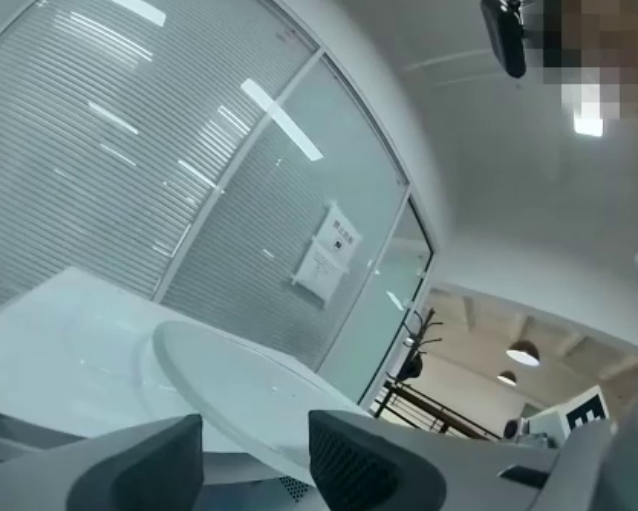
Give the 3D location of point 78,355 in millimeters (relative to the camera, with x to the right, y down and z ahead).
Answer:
(-127, 50, 73)

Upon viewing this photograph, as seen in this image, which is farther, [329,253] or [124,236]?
[329,253]

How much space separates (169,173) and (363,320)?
4.803ft

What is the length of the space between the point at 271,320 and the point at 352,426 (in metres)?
1.035

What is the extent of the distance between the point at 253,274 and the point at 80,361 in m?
0.895

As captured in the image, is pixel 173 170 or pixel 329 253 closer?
pixel 173 170

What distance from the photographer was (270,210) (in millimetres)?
974

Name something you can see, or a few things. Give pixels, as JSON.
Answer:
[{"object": "plate", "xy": [222, 367]}]

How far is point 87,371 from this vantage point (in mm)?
69

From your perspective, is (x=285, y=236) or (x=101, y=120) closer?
(x=101, y=120)

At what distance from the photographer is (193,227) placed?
29.64 inches

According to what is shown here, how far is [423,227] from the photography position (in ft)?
6.725

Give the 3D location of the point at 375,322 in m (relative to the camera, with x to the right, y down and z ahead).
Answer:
(0.448, 0.496, 1.760)

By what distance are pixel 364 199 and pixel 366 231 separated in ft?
0.621

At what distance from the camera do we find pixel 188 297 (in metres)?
0.762

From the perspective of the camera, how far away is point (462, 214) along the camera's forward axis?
8.511 feet

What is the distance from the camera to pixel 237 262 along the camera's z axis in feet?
2.935

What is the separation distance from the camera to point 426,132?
185.3 centimetres
